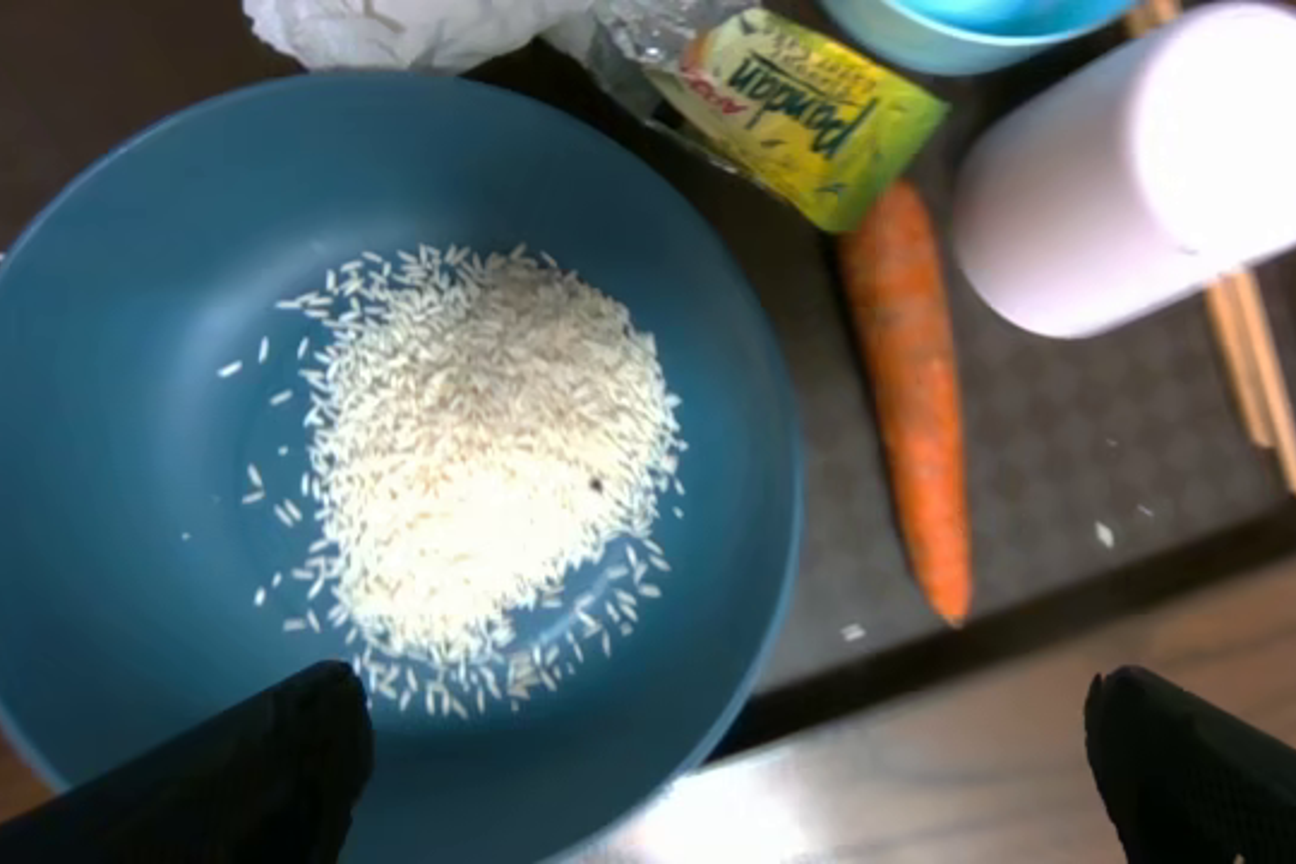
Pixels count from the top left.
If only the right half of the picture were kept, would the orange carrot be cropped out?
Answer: no
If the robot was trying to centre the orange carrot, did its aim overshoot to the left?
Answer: yes
